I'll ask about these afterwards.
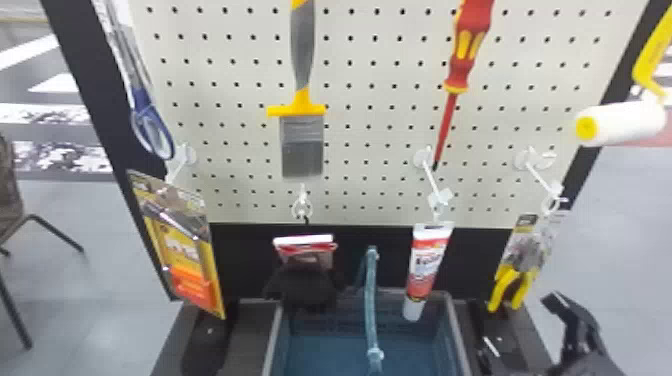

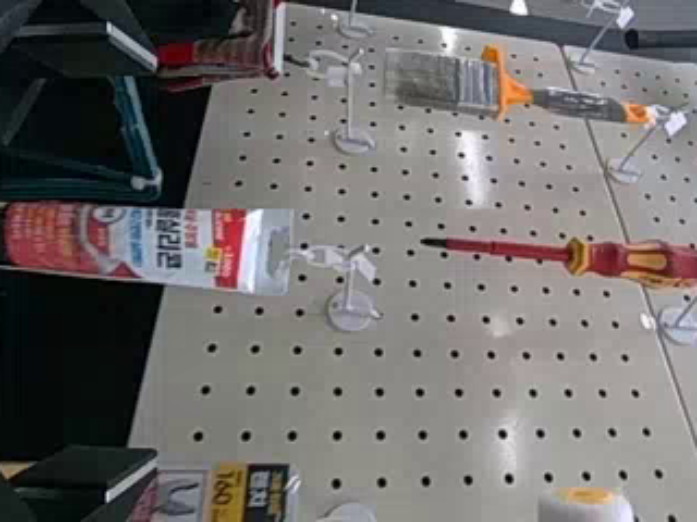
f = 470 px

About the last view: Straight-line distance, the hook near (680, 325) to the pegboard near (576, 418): 14.2 cm.
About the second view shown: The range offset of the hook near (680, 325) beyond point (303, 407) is 6.1 cm.
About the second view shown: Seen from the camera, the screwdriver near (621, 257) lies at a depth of 29.3 cm.
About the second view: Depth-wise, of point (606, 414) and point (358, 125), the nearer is point (606, 414).
